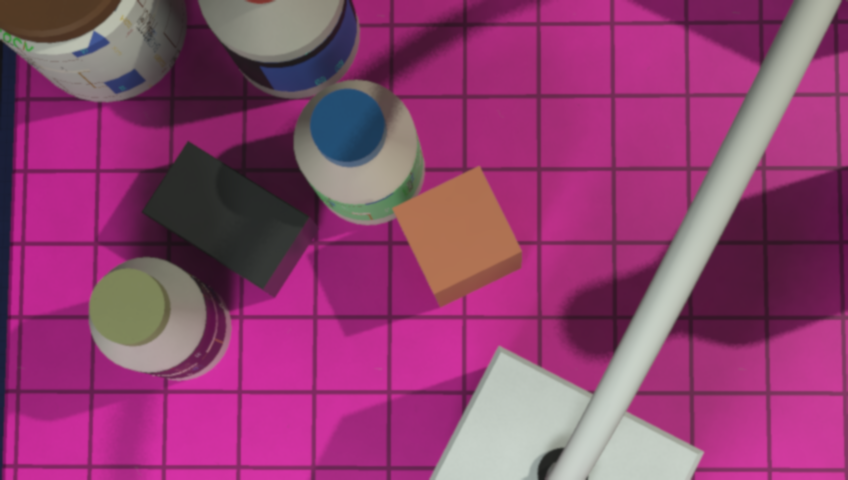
the bottle located at column 359, row 151 camera range: 72.1 centimeters
the block located at column 231, row 219 z distance from camera: 78.8 centimeters
distance from camera to point column 501, row 472: 70.2 centimeters
point column 455, row 250 camera range: 75.9 centimeters
point column 192, row 282 distance from viewpoint: 74.7 centimeters
depth of point column 813, row 167: 81.9 centimeters
point column 190, row 165 distance from lens: 79.2 centimeters
point column 269, row 59 camera range: 75.7 centimeters
